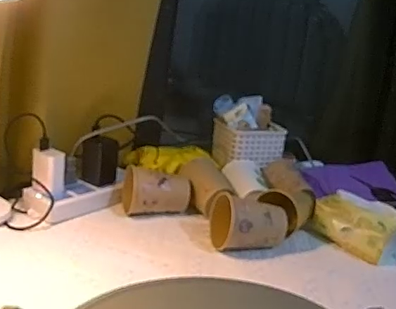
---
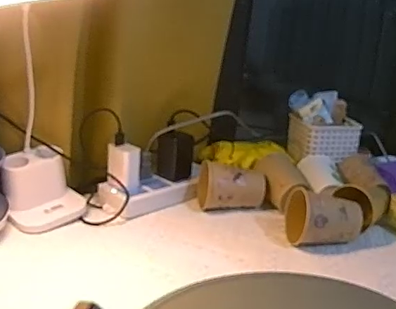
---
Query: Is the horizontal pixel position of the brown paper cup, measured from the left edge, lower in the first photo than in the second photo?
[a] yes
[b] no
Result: a
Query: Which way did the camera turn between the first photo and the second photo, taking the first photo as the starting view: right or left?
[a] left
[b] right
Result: a
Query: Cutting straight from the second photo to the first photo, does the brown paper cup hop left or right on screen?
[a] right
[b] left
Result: b
